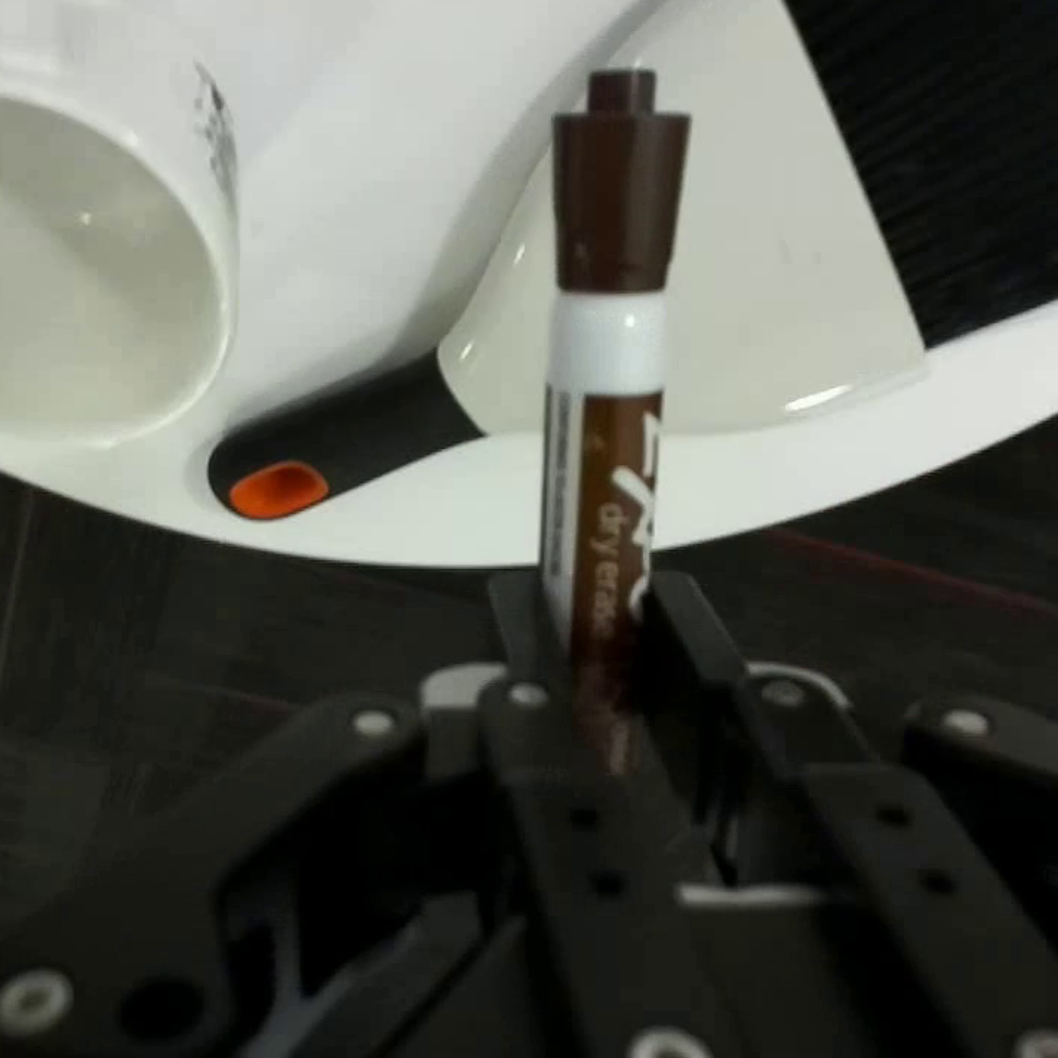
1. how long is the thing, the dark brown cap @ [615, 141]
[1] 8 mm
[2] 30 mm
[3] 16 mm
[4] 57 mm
2
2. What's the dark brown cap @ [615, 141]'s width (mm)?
17 mm.
